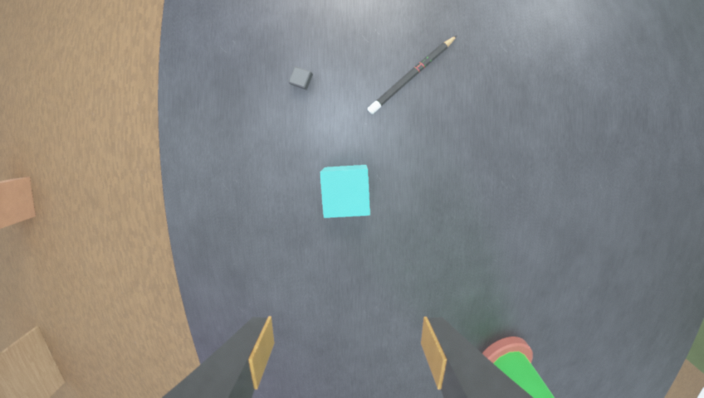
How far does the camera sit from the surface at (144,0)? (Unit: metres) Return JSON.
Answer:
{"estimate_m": 1.003}
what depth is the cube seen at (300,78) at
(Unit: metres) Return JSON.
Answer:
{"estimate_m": 0.314}
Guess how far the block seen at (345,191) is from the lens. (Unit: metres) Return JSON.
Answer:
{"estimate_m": 0.310}
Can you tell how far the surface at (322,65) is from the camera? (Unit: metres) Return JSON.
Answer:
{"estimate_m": 0.329}
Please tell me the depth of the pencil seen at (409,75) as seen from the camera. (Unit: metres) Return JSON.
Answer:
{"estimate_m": 0.322}
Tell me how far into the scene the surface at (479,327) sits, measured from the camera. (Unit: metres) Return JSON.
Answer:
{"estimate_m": 0.393}
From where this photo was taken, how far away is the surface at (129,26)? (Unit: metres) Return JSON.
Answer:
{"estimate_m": 1.027}
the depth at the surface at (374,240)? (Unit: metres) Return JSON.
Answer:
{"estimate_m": 0.368}
